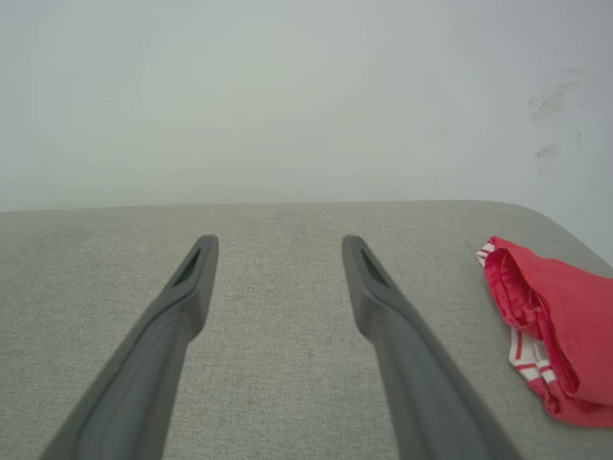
What's the camera's distance to point [264, 367] (millimeters)? Answer in a sentence.

Point [264, 367] is at a depth of 249 millimeters.

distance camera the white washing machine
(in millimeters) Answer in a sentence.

I can't find the white washing machine in this picture.

Tell me how far into the scene the garment sits, measured from the camera. (in millimeters) Answer in a sentence.

The estimated depth of the garment from the camera is 237 millimeters.

290 millimeters: is point [89, 21] farther than that from the camera?

Yes.

